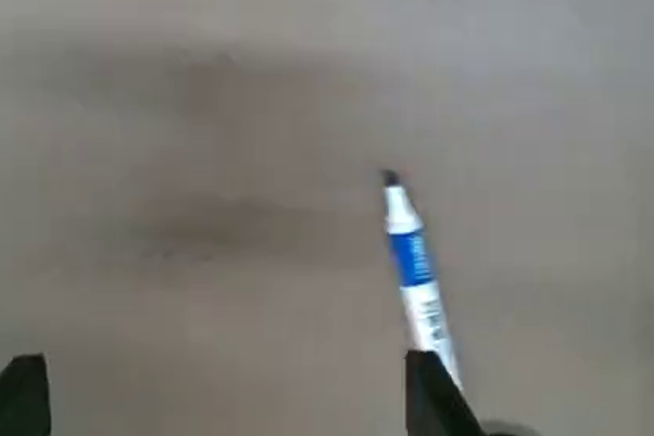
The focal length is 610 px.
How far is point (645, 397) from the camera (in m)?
0.31
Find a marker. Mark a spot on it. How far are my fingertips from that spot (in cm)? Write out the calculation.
Where the fingertips would meet: at (232, 355), depth ≈ 15.6 cm
Marker: at (414, 261), depth ≈ 30.6 cm
Ahead = object depth - fingertip depth = 30.6 - 15.6 = 15.0 cm
Right of the fingertips ≈ 8.4 cm
Down from the fingertips ≈ 0.5 cm
Distance = √(ahead² + right² + down²) = √(15.0² + 8.4² + 0.5²) = 17.2 cm
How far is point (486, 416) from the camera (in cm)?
32.0
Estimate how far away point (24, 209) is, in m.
0.34
